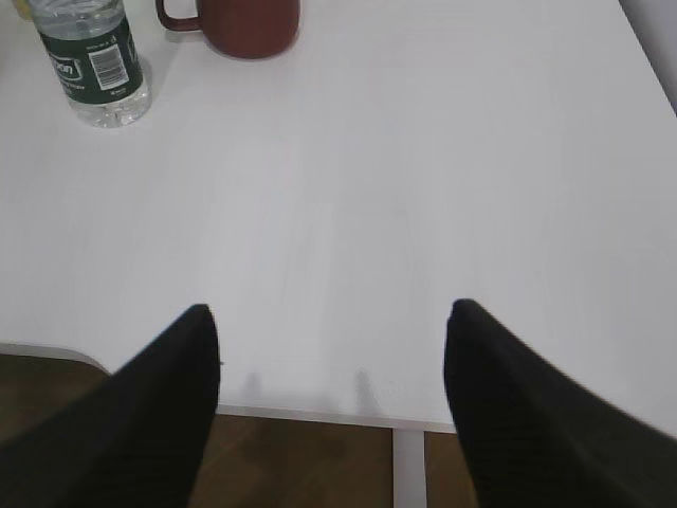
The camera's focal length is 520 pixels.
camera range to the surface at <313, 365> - 0.29 m
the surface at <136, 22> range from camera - 0.47 m
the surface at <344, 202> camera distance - 0.36 m
